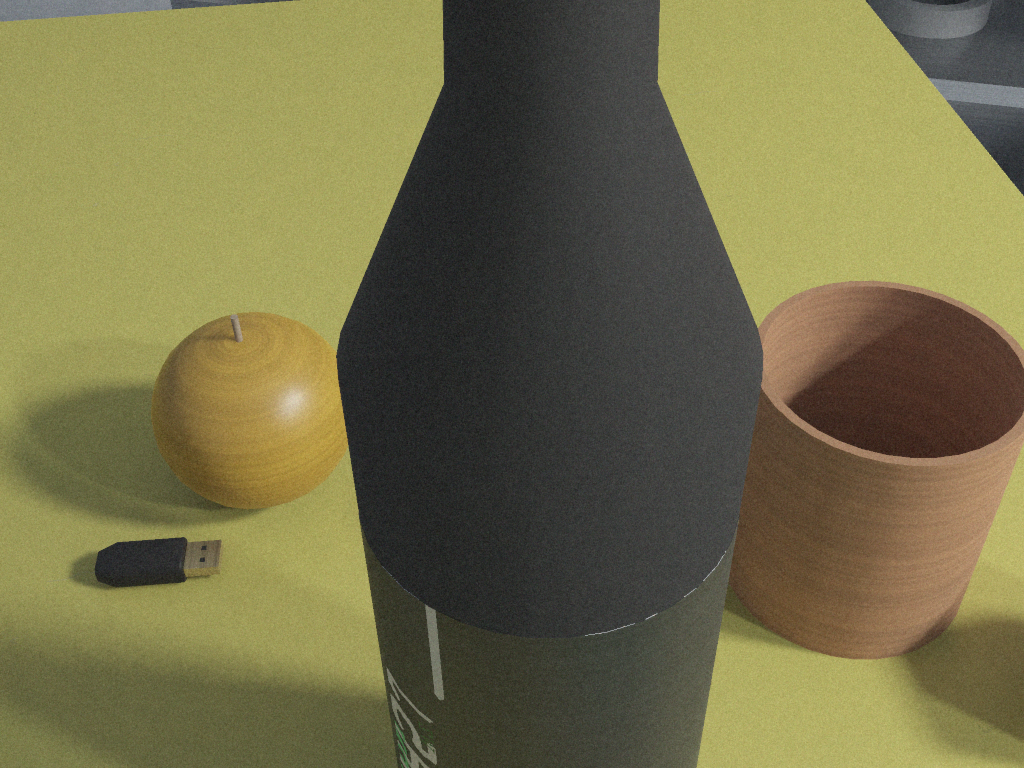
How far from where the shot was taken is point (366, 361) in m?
0.196

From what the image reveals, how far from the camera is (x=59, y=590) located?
1.335 feet

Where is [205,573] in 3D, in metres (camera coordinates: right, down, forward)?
(-0.105, 0.065, 0.406)

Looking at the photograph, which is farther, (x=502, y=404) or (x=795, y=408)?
(x=795, y=408)

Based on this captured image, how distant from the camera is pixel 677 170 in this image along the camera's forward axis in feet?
0.590

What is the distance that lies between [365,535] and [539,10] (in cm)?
11.1

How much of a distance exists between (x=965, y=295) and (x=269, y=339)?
0.996 ft

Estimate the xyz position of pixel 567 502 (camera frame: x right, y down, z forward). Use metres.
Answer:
(0.009, 0.018, 0.185)

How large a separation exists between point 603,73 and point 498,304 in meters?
0.037

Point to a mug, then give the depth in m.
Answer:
[861, 514], 0.337 m

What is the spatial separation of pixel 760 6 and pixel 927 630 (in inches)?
18.55

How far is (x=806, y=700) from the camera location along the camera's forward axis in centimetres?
37.0

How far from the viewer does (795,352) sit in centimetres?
39.0

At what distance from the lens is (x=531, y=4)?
0.154m

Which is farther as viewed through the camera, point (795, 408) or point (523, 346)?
point (795, 408)

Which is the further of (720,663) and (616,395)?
(720,663)

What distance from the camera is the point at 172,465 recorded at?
407 mm

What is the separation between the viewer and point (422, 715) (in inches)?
9.64
